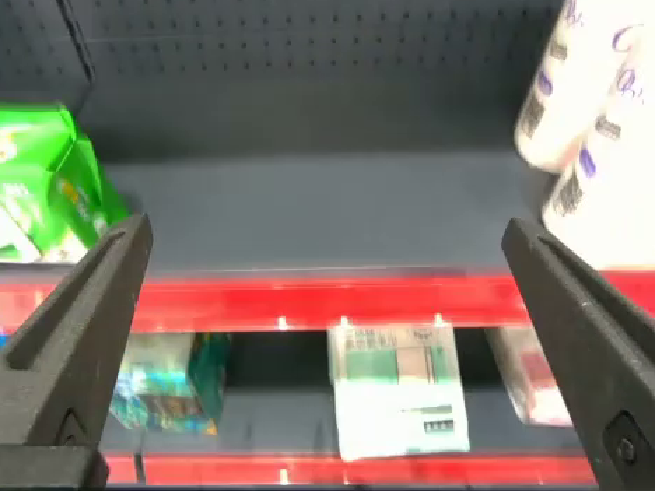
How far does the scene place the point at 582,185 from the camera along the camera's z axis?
0.300 metres

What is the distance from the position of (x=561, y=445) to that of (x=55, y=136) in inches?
28.01

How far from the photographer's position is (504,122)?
0.466m

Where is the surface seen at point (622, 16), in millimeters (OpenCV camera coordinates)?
(191, -150, 320)

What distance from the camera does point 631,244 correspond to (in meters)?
0.301

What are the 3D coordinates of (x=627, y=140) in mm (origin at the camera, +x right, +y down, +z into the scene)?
(160, -56, 261)

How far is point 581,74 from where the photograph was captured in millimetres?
352

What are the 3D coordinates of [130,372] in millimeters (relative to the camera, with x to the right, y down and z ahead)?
(-222, 143, 505)

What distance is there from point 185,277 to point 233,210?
76 mm

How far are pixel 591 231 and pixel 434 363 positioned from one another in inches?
14.98

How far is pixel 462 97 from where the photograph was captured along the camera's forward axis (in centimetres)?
49.7

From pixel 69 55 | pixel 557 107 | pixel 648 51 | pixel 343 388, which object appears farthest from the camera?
pixel 343 388

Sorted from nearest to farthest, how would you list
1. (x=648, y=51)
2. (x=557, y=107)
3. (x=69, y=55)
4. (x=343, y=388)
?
1. (x=648, y=51)
2. (x=557, y=107)
3. (x=69, y=55)
4. (x=343, y=388)

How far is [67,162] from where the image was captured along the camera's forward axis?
0.274 meters

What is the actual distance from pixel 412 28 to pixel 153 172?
0.316 metres

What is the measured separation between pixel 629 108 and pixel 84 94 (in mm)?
519

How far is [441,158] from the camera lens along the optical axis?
42.8 cm

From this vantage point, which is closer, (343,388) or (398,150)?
(398,150)

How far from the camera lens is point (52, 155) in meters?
0.266

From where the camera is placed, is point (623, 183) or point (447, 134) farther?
point (447, 134)

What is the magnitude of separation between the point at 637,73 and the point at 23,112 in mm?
363

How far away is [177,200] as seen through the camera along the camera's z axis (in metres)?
0.386

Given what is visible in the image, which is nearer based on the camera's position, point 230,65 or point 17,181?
point 17,181
